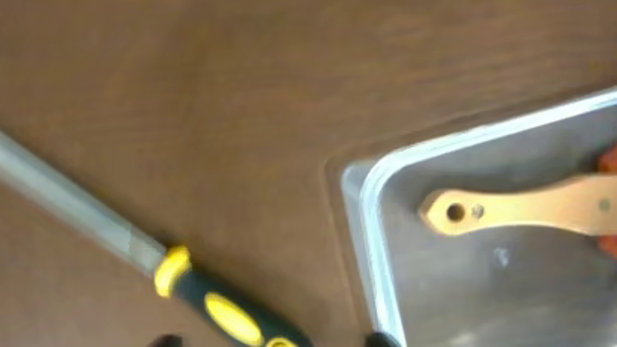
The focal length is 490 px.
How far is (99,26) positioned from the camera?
26.4cm

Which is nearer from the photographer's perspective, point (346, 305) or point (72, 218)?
point (72, 218)

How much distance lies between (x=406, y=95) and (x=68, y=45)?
19.3cm

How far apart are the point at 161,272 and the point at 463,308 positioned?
183mm

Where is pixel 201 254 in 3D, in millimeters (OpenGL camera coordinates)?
(-62, -47, -279)

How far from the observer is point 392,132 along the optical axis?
290 millimetres

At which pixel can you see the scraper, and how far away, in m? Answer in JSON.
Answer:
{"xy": [577, 205], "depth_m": 0.289}

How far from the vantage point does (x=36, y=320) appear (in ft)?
0.880

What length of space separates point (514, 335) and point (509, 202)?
8.9 centimetres

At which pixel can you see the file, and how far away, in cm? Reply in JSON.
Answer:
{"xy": [78, 205], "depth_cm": 26.8}

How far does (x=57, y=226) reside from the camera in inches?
10.52

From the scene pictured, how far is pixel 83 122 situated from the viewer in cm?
26.6

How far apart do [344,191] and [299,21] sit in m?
0.101

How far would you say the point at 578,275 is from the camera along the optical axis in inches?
12.24

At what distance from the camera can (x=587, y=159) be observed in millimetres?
305

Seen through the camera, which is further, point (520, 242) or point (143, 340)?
point (520, 242)

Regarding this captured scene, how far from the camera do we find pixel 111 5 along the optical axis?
0.869 feet

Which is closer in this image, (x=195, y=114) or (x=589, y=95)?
(x=195, y=114)

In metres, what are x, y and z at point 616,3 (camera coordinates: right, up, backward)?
(0.184, 0.102, -0.304)
